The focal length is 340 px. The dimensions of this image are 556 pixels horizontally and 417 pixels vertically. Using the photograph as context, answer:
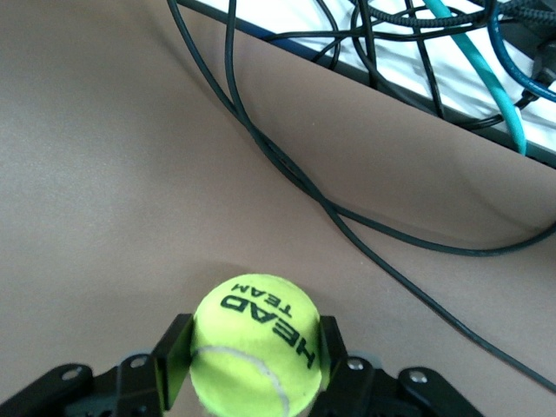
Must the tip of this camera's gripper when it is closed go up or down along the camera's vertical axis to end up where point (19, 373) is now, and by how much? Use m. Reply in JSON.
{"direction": "down", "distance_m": 0.025}

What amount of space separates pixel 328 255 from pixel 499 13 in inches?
6.25

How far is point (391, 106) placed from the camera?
0.219 meters

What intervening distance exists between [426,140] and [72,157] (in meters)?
0.217

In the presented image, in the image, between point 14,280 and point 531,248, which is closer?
point 14,280

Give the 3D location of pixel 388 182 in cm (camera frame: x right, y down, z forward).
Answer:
(7.0, -1.7, 21.5)

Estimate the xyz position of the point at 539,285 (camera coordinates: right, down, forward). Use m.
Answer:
(0.178, 0.052, 0.228)

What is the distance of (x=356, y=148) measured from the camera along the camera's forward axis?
21.4 centimetres

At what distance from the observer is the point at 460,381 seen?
0.212m

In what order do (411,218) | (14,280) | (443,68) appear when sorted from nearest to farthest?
(14,280)
(411,218)
(443,68)

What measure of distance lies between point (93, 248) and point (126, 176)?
0.144ft

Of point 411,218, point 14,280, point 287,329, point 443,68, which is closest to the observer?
point 287,329

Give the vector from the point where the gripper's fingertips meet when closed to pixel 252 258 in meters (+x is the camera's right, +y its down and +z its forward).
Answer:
(-0.006, -0.031, 0.034)

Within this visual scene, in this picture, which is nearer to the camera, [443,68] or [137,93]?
[137,93]

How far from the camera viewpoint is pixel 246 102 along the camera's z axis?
0.672ft

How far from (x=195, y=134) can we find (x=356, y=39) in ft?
0.401

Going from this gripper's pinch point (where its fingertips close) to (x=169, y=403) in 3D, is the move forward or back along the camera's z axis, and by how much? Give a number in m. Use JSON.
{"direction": "back", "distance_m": 0.041}

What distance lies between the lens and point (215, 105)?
202mm

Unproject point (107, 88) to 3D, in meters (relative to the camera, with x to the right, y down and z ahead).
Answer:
(-0.100, -0.071, 0.193)

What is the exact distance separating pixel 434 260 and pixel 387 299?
0.041 meters

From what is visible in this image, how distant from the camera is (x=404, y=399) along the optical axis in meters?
0.101

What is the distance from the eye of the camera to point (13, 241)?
7.03 inches

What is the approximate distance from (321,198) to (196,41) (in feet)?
0.398

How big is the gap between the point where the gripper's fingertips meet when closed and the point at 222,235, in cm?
6.0

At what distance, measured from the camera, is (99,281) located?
184 millimetres

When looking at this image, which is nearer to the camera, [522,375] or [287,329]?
[287,329]

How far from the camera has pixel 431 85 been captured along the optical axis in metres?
0.233
